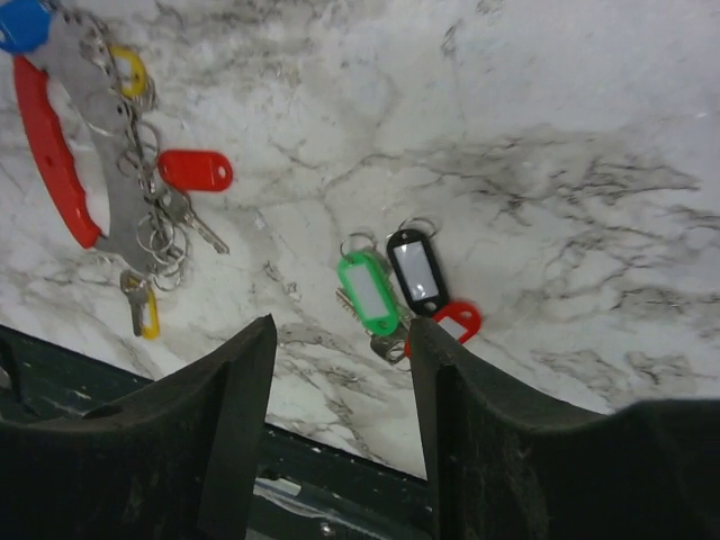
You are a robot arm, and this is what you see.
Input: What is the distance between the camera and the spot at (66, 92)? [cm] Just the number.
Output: 25.5
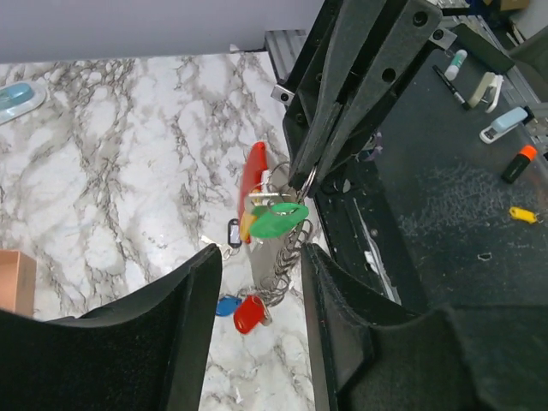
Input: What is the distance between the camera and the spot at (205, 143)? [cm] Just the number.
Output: 58.3
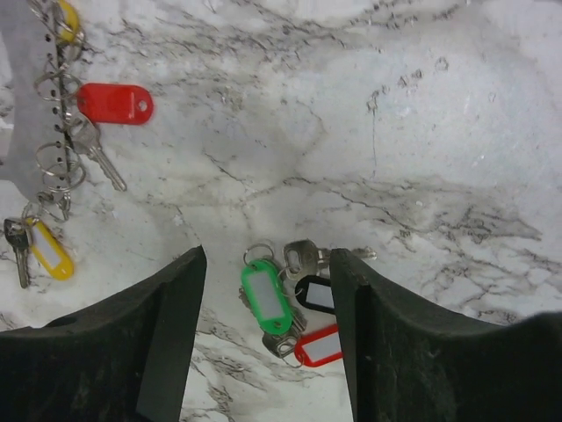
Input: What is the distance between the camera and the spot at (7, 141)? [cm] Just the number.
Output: 22.3
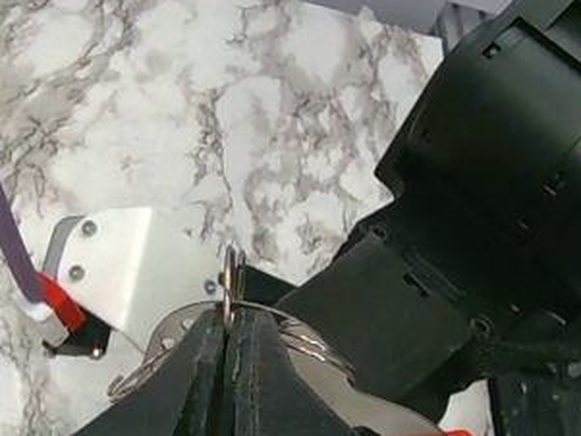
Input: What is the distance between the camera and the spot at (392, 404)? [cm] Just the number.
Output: 17.9
